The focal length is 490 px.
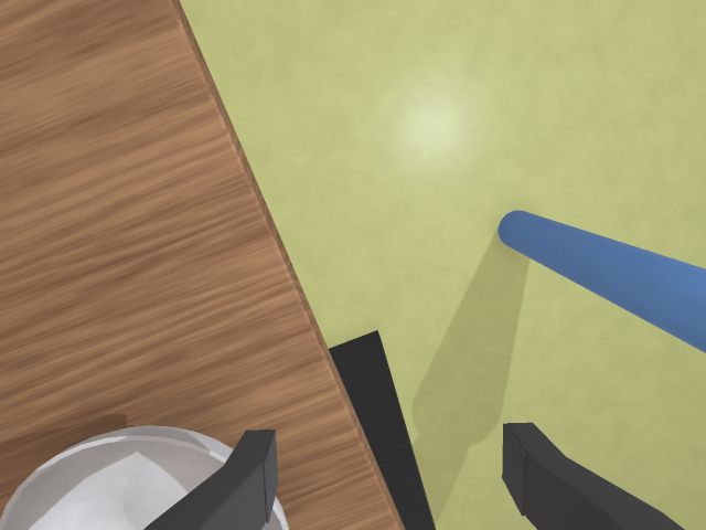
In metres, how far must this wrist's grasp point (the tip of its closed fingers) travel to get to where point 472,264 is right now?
1.047

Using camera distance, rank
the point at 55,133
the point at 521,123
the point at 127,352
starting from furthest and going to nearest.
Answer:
1. the point at 521,123
2. the point at 127,352
3. the point at 55,133

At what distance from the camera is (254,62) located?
1047 mm

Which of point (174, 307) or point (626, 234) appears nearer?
point (174, 307)

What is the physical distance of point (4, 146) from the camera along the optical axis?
0.294 metres

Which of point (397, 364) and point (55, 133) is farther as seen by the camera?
point (397, 364)

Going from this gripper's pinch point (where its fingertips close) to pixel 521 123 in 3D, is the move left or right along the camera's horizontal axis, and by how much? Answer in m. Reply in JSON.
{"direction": "right", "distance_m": 0.366}

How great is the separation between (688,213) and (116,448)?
1.306 m

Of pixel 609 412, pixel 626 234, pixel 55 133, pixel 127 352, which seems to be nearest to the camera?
pixel 55 133

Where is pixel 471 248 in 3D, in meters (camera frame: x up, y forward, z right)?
(0.038, 1.168, 0.282)

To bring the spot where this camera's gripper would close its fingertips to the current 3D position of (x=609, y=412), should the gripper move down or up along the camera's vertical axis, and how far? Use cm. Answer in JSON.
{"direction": "down", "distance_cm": 32.2}

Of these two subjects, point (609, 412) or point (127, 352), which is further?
point (609, 412)

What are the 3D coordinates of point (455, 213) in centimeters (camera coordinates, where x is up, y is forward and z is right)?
(12.0, 114.6, 23.8)

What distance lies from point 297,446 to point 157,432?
10.4cm

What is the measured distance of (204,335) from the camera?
328mm

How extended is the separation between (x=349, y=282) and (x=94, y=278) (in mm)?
870

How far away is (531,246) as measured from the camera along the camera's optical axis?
975 millimetres

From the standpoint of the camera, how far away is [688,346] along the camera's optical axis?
4.128 ft

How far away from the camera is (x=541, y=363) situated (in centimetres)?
124.7

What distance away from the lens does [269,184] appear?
1.108 metres

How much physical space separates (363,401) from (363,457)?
563 mm

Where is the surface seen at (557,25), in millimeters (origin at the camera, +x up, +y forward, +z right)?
(516, 1063, 442)

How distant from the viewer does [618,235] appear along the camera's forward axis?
46.45 inches

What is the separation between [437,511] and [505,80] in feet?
3.640

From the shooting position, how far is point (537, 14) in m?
1.056

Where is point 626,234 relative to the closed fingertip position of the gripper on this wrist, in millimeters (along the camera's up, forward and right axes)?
(137, 1012, 643)

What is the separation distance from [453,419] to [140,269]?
3.631 ft
